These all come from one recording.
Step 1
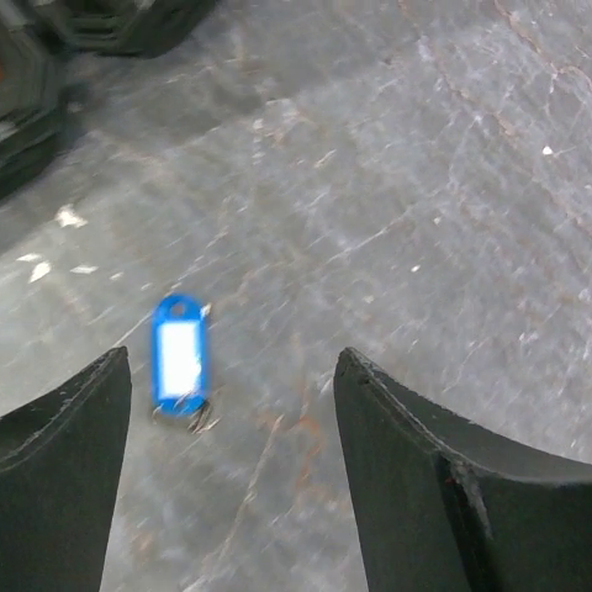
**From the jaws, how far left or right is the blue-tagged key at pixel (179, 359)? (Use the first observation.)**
That's 2.2 cm to the left.

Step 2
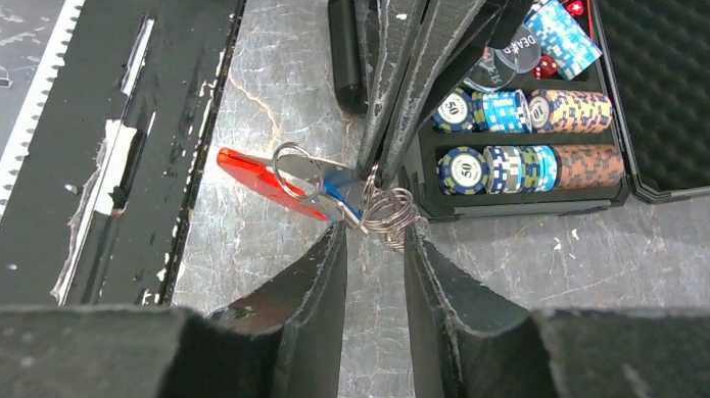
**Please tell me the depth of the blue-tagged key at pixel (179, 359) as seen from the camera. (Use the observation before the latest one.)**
Estimated at 21.6 cm.

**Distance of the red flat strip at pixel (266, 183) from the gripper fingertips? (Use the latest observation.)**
The gap is 6.3 cm.

